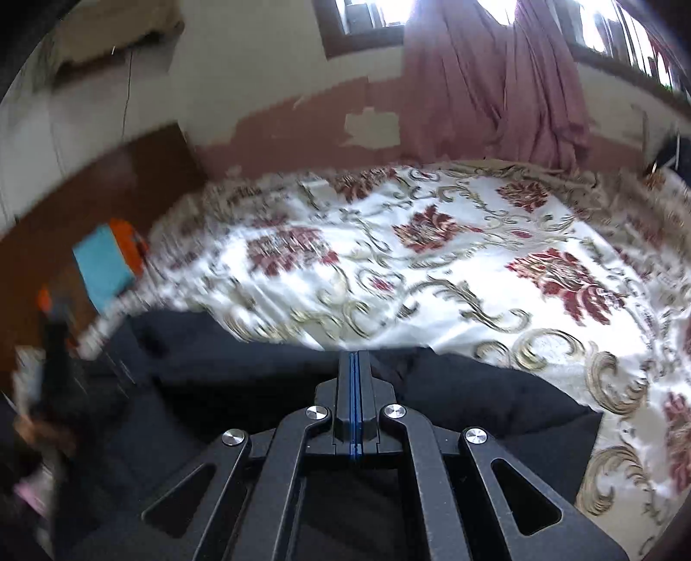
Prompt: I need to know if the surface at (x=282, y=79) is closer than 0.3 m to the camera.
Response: no

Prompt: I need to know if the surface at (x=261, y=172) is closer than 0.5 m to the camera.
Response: no

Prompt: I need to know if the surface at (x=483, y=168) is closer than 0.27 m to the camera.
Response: no

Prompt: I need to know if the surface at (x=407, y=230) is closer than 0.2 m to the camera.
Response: no

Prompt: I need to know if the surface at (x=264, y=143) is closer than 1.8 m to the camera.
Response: yes

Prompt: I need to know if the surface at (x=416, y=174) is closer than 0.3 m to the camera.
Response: no

